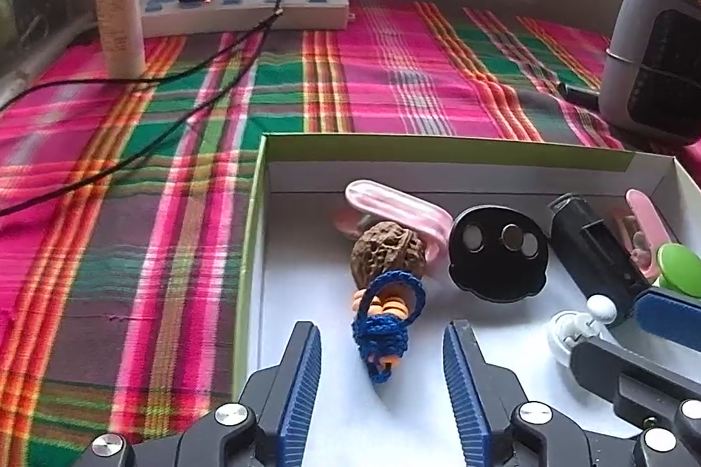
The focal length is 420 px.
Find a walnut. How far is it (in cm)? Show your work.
Position in the image: (386, 245)
Endpoints: (351, 259), (424, 245)
Size in the image = sqrt((424 - 351)^2 + (259 - 245)^2) = 74 px
Physical size: about 2.8 cm
Distance from the camera = focal length * physical size / size in the image = 420 * 2.8 / 74 = 15.9 cm
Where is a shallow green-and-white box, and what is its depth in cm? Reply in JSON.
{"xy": [375, 438], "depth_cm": 12.9}
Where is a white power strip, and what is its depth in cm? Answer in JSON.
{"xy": [314, 7], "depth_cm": 35.1}
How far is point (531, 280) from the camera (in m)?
0.171
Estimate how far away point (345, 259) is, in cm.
18.0
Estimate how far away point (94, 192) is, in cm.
19.2
